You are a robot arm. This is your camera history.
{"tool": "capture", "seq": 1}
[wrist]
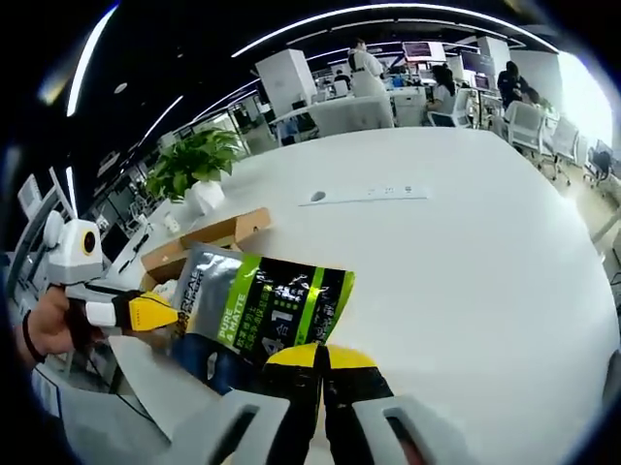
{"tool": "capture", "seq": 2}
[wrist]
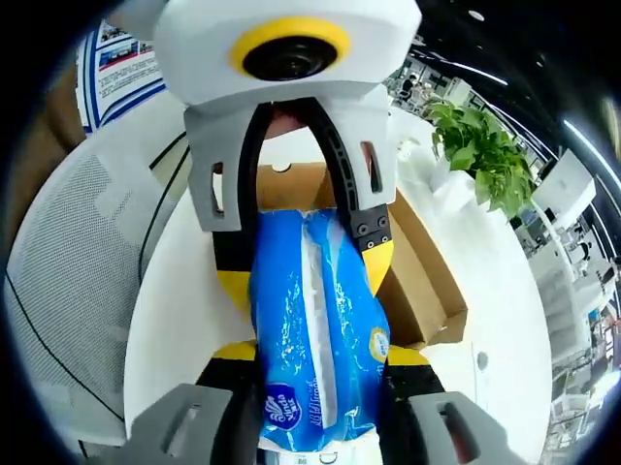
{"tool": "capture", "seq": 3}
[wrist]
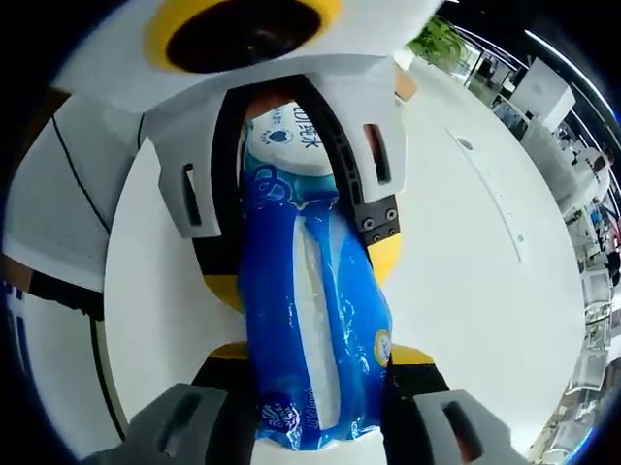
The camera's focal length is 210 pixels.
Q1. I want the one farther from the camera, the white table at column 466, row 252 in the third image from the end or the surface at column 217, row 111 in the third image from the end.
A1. the surface at column 217, row 111 in the third image from the end

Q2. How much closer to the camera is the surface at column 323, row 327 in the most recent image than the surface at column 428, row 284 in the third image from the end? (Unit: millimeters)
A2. 165 millimeters

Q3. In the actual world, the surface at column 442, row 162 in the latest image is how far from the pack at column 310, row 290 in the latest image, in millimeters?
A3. 294 millimeters

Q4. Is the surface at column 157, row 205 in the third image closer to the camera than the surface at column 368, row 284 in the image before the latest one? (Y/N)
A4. N

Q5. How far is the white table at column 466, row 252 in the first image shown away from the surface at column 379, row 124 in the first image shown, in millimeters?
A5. 897 millimeters

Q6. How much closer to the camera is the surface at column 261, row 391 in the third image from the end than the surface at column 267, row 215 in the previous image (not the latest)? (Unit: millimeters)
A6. 50 millimeters

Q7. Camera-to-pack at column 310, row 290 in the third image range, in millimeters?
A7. 82 millimeters

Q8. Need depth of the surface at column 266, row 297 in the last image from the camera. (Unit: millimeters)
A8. 81 millimeters

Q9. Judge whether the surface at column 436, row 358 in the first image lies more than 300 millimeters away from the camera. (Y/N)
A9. N

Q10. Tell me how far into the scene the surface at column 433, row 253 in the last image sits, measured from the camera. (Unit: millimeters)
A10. 187 millimeters

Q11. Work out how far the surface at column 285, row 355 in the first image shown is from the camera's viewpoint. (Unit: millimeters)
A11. 92 millimeters

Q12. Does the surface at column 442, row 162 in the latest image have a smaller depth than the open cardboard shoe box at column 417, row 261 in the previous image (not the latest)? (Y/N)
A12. Y

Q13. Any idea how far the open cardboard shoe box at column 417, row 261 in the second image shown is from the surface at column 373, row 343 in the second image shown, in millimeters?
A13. 283 millimeters

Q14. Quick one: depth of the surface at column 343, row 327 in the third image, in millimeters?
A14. 78 millimeters

